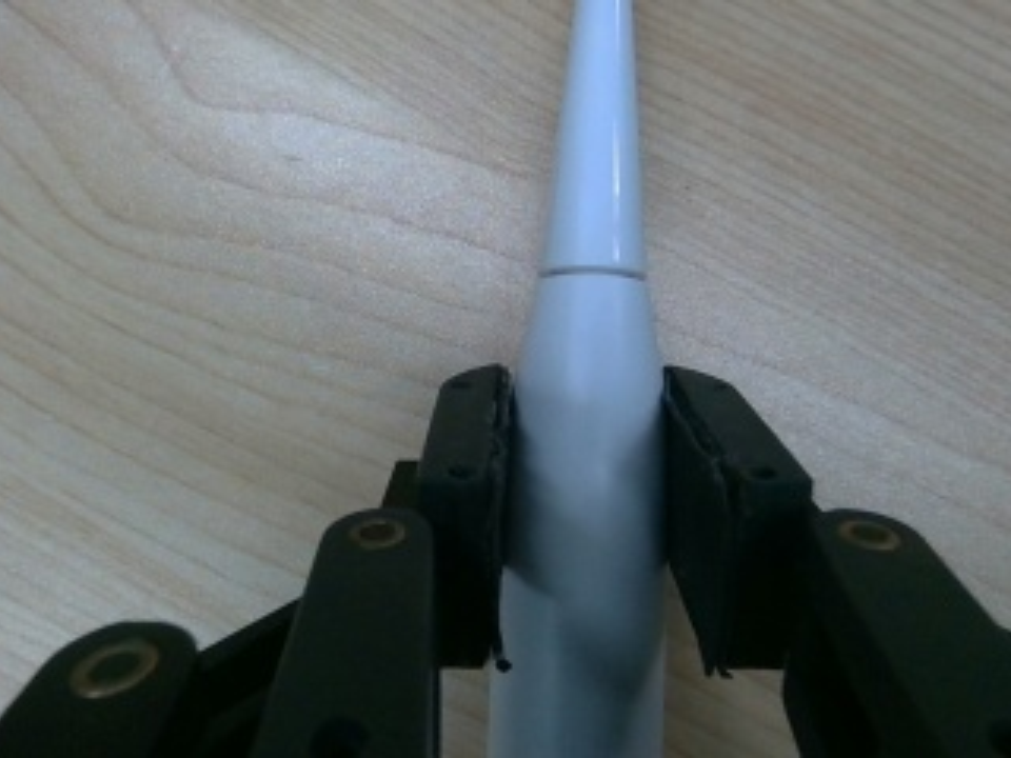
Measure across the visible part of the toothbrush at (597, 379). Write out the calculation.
Physical size ≈ 1.8 cm
Edge pixels: (519, 379), (658, 379)
Size in the image = 658 - 519 = 139 px
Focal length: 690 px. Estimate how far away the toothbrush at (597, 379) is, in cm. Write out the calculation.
Depth = focal length * physical size / size in the image = 690 * 1.8 / 139 = 8.9 cm
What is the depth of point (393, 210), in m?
0.115
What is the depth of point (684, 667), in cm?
11.1
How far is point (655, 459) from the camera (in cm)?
8.8
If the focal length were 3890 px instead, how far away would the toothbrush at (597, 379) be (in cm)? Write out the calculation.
Depth = focal length * physical size / size in the image = 3890 * 1.8 / 139 = 50.4 cm
